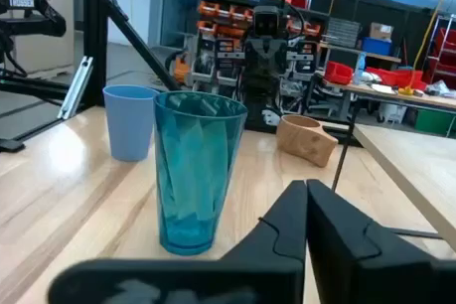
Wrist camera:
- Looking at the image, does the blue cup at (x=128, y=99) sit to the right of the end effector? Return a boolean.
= False
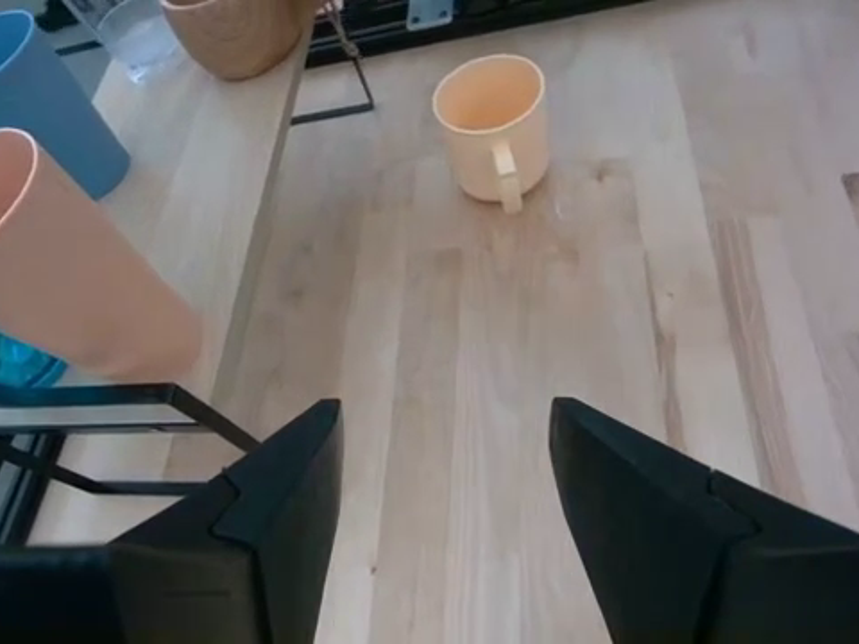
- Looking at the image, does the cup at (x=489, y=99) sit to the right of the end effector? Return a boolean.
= True
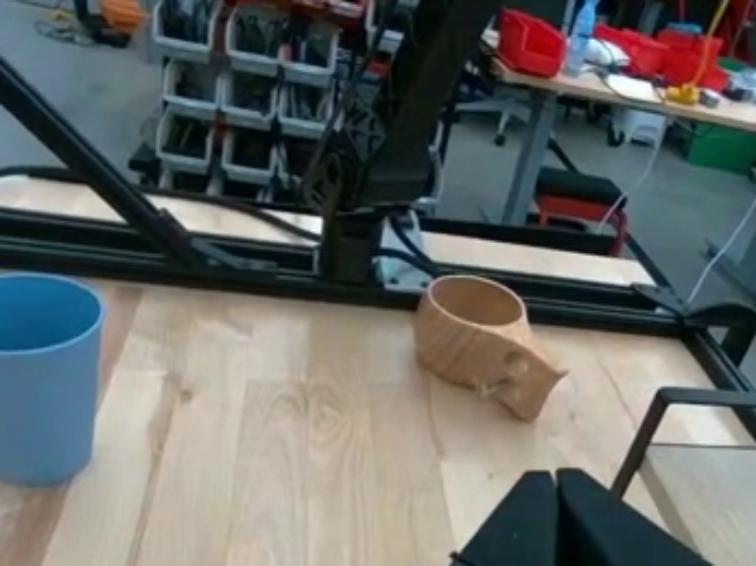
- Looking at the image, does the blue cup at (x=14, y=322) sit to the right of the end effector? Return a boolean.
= False
